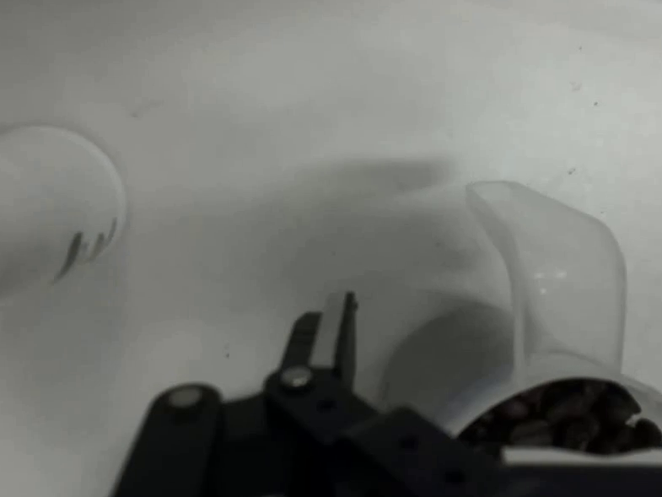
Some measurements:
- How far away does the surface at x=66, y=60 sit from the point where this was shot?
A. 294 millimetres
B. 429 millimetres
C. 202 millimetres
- C
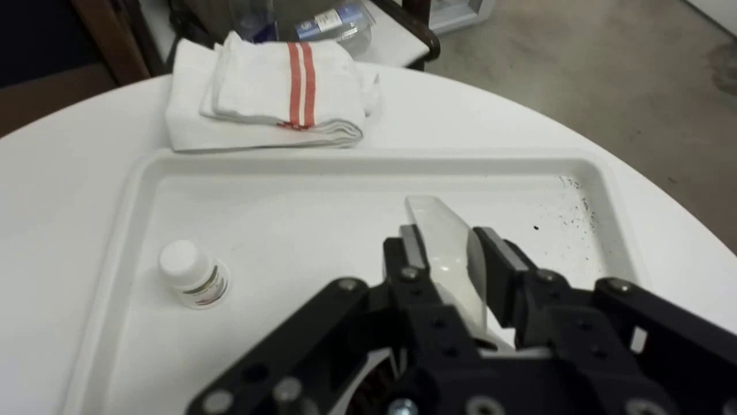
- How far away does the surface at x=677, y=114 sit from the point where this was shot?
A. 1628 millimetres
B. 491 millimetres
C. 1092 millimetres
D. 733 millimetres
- A
